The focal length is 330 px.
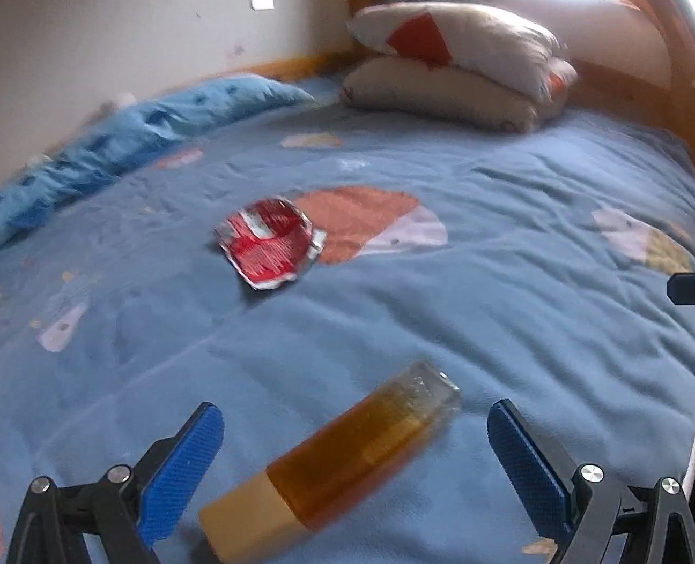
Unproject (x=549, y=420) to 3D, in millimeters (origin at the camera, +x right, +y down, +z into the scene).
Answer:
(106, 70, 137)

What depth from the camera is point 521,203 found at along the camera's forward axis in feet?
1.018

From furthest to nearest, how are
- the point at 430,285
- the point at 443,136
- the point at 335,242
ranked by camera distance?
1. the point at 443,136
2. the point at 335,242
3. the point at 430,285

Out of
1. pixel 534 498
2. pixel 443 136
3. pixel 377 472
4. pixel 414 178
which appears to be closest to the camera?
pixel 534 498

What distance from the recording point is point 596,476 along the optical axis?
0.053 metres

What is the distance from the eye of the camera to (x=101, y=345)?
0.217 m

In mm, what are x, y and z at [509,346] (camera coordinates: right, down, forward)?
(95, 36, 173)

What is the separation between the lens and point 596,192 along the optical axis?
0.335 meters

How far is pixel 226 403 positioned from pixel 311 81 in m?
1.334

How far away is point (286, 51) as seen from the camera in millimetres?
1088

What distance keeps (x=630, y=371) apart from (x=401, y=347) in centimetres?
16.0

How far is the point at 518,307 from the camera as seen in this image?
0.641 ft

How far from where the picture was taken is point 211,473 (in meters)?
0.132

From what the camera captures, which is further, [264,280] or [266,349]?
[264,280]

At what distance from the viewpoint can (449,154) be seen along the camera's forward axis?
0.458 metres

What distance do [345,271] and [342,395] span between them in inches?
4.30

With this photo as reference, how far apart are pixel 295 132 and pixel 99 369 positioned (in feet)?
2.175

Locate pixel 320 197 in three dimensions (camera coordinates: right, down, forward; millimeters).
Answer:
(-30, -95, 361)

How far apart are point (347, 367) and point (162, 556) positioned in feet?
0.476

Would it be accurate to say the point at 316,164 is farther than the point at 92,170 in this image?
No

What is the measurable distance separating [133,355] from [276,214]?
7.39 inches

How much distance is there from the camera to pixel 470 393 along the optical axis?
6.09 inches

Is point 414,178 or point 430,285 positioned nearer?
point 430,285
